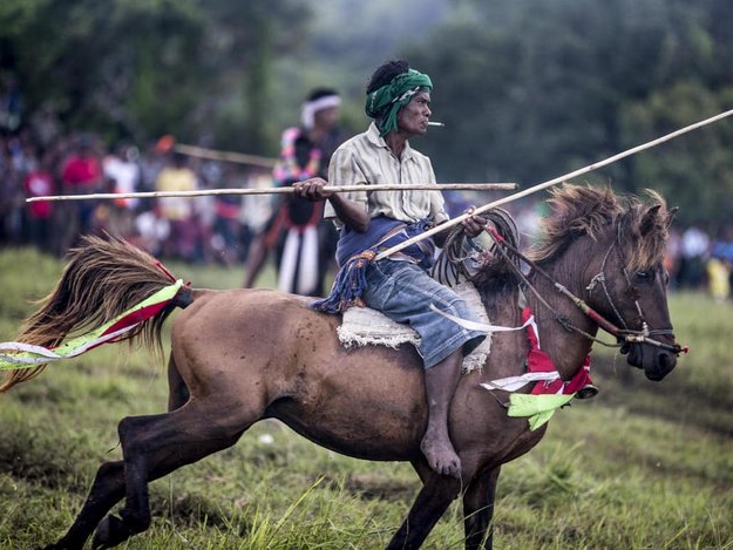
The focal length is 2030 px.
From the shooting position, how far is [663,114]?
62167mm

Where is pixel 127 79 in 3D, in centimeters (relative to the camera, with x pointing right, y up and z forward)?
(-662, 542, 5614)

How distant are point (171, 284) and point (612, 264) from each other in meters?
2.58

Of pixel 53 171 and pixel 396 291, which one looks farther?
pixel 53 171

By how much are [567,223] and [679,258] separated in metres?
40.4

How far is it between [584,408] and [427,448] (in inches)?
516

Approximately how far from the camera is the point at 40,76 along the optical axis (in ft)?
151

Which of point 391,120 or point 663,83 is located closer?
point 391,120

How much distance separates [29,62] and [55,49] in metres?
1.81

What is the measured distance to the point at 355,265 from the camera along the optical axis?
11.6 metres

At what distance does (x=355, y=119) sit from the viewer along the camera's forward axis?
68.3 metres

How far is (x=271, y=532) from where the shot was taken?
10.9 m

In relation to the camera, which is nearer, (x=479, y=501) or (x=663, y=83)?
(x=479, y=501)

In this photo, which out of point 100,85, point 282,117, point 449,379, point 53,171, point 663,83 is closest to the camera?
point 449,379

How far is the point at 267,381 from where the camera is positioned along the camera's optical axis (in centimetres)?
1120

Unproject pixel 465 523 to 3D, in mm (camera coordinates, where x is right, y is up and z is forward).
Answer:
(589, -1486, 12131)

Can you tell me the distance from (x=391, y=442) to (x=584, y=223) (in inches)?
73.5

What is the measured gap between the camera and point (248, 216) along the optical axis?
44.4 m

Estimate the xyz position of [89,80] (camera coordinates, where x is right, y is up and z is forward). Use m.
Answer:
(-7.26, 5.10, 53.24)

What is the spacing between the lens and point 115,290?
11.8 meters

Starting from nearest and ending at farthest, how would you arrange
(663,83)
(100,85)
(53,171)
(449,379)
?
(449,379)
(53,171)
(100,85)
(663,83)

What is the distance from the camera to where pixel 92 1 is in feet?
177

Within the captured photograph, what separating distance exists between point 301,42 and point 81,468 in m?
61.5
